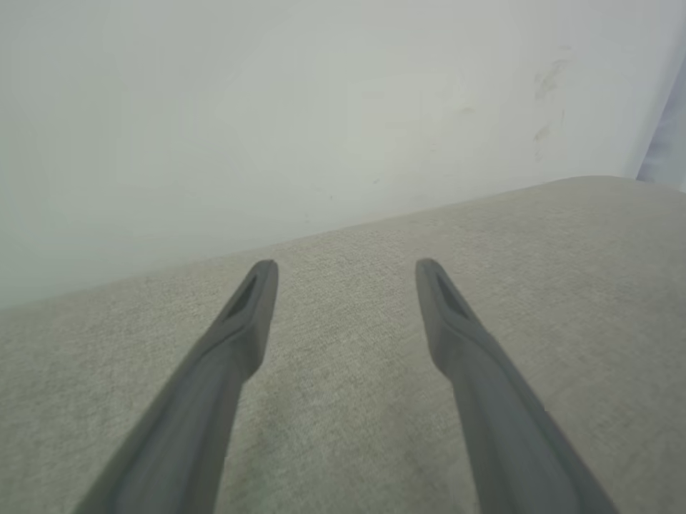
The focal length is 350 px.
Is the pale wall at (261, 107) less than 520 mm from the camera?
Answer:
yes
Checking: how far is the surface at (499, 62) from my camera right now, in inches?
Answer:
19.9 in.
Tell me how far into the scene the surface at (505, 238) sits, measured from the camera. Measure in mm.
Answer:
Somewhere near 276 mm.
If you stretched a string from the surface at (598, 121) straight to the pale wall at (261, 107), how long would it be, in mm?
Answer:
~687 mm
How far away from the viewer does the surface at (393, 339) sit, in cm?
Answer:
17.7 cm.
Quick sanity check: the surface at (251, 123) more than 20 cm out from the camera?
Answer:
yes
